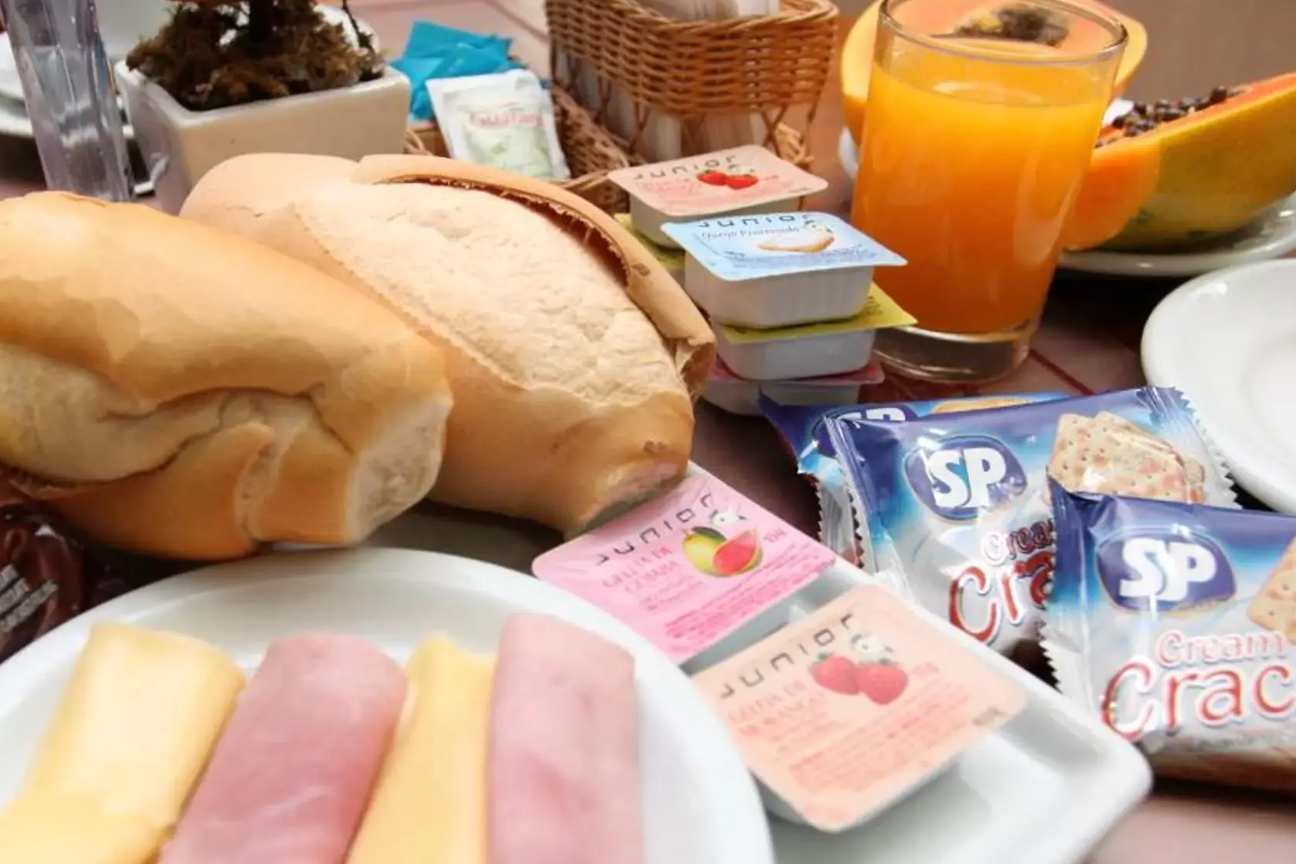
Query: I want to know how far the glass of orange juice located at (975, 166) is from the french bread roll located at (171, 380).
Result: ~238 mm
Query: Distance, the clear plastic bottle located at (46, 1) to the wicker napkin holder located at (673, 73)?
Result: ~194 mm
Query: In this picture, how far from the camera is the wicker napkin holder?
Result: ~468 mm
